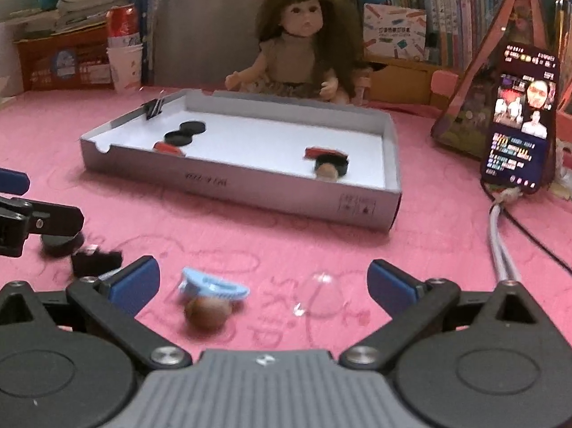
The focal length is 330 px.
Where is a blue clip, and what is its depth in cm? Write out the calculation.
Position in the image: (197, 283)
Opposite edges: (183, 279), (243, 299)
Apparent size = √((243 − 183)² + (299 − 279)²) = 63 px
True size ≈ 3.5 cm
Depth = focal length × true size / apparent size = 330 × 3.5 / 63 = 18.3 cm
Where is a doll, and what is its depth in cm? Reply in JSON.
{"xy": [311, 43], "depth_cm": 50.3}
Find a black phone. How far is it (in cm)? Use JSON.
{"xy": [522, 129], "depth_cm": 29.0}
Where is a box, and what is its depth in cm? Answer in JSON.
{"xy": [393, 31], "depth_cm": 52.9}
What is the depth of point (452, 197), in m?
0.294
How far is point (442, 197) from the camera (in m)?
0.294
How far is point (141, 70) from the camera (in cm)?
64.8
